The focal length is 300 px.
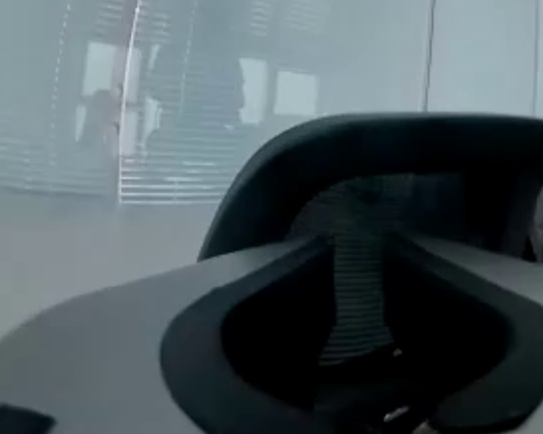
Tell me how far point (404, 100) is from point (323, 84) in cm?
36.9

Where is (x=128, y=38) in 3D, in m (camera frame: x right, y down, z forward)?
(-0.408, -0.428, 0.702)

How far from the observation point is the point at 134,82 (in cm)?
75.2

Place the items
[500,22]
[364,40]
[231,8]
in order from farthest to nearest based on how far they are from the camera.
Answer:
[500,22] → [364,40] → [231,8]

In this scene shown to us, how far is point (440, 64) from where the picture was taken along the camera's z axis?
3.310ft

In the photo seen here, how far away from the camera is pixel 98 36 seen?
679 millimetres

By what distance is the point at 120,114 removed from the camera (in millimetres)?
776

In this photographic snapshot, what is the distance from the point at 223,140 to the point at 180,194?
19.8cm

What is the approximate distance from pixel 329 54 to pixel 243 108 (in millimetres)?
334

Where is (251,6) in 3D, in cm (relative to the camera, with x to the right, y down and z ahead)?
(-9.1, -59.1, 74.2)

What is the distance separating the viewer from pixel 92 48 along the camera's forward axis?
68.9 cm

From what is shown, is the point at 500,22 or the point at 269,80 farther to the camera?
the point at 500,22

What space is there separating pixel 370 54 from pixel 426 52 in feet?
0.979

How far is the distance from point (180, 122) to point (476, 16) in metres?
1.400

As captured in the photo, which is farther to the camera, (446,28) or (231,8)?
(446,28)

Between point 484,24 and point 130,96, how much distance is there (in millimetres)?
1568

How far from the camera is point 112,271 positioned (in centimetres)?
94.2

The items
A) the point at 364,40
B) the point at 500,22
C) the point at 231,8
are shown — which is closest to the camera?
the point at 231,8

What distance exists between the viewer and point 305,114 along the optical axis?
0.916m

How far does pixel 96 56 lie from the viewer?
27.54 inches

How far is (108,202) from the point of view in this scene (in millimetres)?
857

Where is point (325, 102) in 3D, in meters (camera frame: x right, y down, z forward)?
(0.165, -0.366, 0.920)
